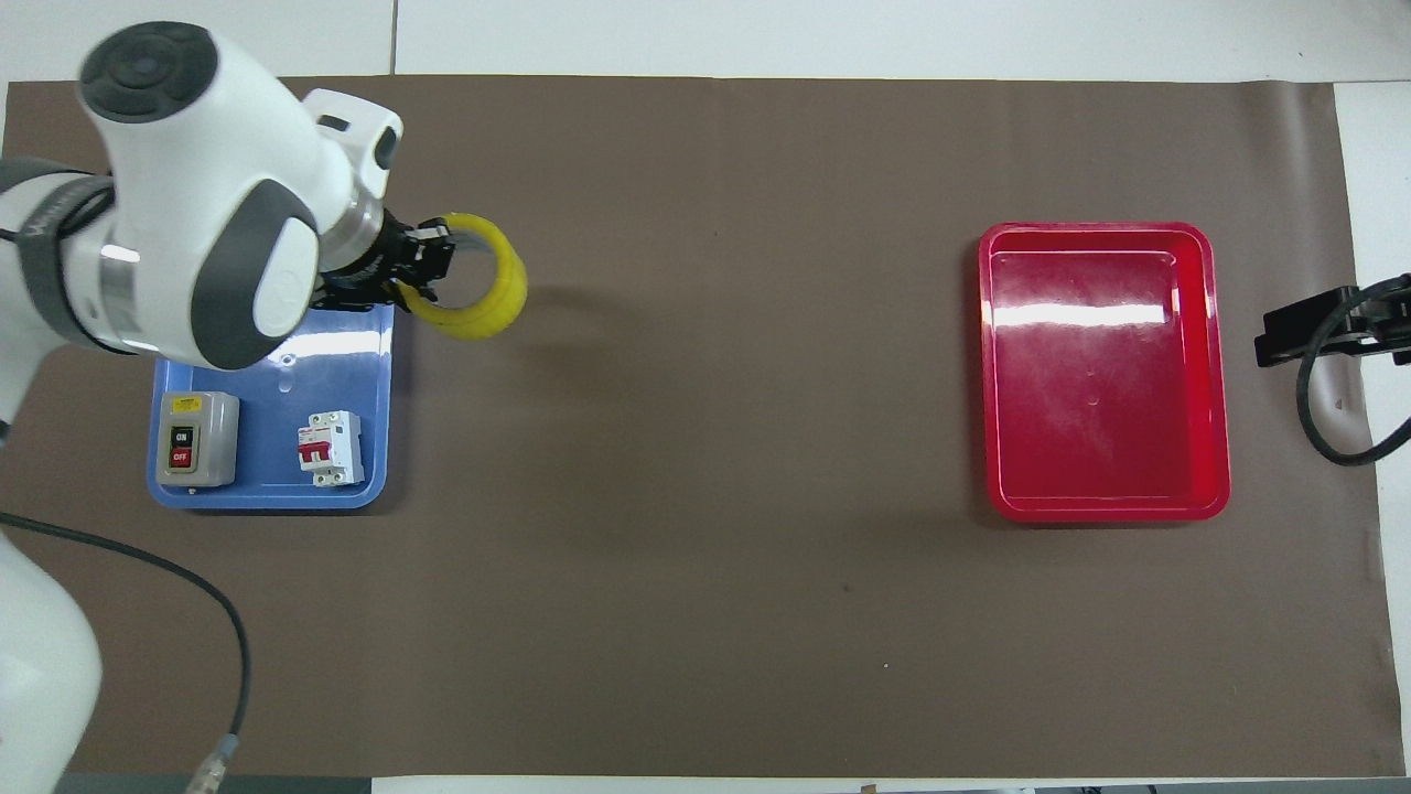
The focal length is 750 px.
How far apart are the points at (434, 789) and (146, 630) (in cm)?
36.1
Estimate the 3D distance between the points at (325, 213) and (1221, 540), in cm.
93.6
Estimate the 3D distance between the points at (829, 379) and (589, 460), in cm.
28.7
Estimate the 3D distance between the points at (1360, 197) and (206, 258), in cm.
114.3
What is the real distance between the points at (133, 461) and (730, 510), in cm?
67.1
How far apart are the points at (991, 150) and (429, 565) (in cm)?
80.1
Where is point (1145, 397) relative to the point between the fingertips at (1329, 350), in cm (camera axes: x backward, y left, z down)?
-33.9, -7.3, 3.2
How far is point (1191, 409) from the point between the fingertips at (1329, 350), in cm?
35.8
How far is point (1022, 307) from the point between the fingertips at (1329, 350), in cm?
36.7
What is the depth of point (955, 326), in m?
0.867
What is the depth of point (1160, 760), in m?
0.814
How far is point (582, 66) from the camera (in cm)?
90.5
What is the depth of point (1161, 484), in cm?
84.4
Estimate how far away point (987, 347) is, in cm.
84.1
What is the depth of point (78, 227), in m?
0.390
